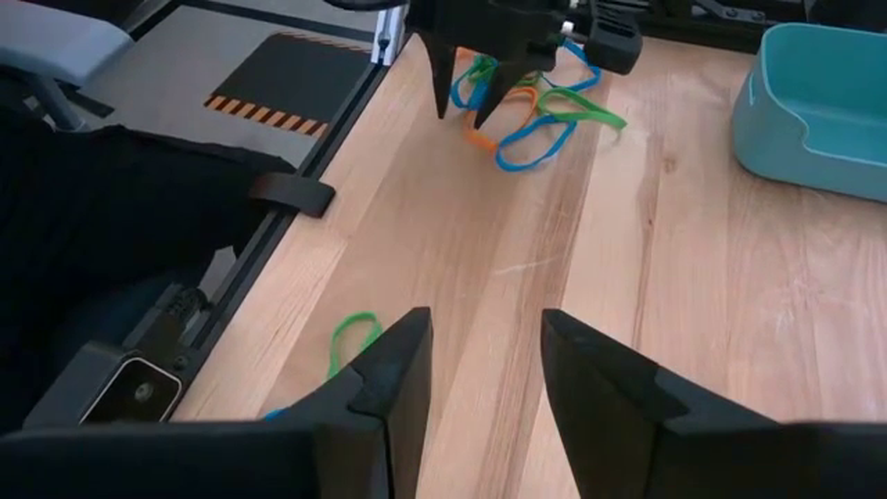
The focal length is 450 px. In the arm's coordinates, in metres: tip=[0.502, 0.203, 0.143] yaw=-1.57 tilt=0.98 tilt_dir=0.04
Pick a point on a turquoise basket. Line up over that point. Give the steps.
Turquoise basket: at (811, 103)
Going straight down, the gripper lands at: (482, 453)
Offset right in the picture ≈ 0.263 m
Offset up in the picture ≈ 0.248 m
Picture right, in the arm's axes = (cos(yaw), sin(yaw)) = (cos(-1.57), sin(-1.57)) = (0.001, -1.000)
Picture up, in the arm's axes = (-sin(yaw), cos(yaw)) = (1.000, 0.001)
Move = offset right · picture right + offset up · picture up = 0.263 · (0.001, -1.000) + 0.248 · (1.000, 0.001) = (0.248, -0.263) m
Target = tip + move = (0.502, 0.203) + (0.248, -0.263) = (0.750, -0.060) m
Length of the move = √(0.248² + (-0.263)²) = 0.361 m
Lined up already (within 0.02 m)? 0.361 ≥ 0.02, so no
